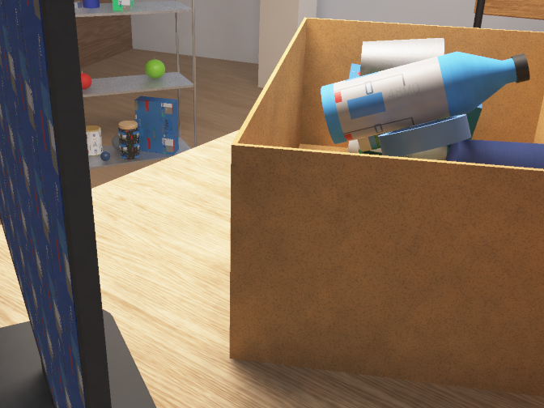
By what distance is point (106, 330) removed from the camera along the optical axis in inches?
25.96

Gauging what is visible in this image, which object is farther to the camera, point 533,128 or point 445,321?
point 533,128

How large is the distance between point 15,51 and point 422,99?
0.532m

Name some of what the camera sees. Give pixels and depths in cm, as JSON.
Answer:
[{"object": "bottle", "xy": [415, 93], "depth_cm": 72.8}]

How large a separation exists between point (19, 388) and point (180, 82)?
2201 mm

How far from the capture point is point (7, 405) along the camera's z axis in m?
0.562

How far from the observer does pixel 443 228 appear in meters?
0.552

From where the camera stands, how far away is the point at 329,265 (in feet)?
1.912

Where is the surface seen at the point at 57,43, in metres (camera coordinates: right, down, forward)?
(-0.063, -0.047, 0.195)

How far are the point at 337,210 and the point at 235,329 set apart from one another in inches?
6.32

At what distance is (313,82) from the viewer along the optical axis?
44.22 inches

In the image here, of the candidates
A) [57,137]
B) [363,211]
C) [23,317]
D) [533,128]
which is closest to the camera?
[57,137]

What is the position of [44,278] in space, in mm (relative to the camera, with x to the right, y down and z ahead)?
(-113, 37, 330)

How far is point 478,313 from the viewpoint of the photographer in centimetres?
58.2

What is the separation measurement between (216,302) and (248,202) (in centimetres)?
19.7

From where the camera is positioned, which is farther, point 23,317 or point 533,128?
point 533,128

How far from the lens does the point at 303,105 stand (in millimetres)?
1143

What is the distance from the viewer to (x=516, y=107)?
3.580 feet
